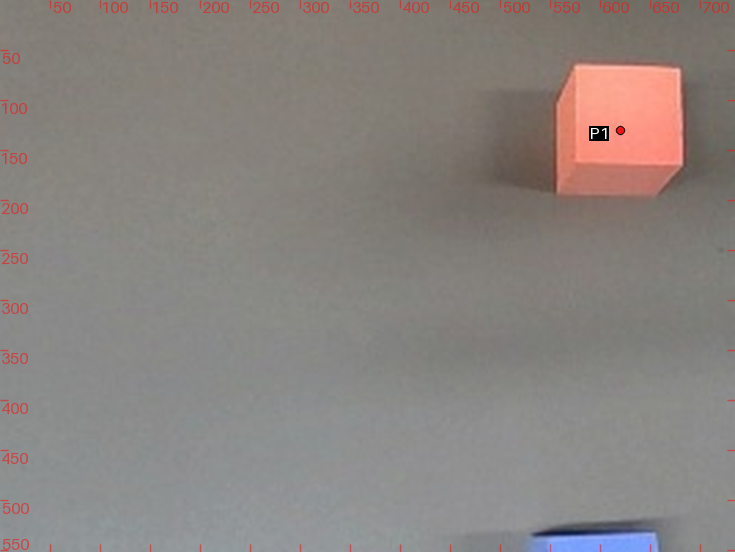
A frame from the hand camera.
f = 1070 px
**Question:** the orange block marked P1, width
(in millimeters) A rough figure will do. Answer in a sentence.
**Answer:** The orange block marked P1 is roughly 74 mm across.

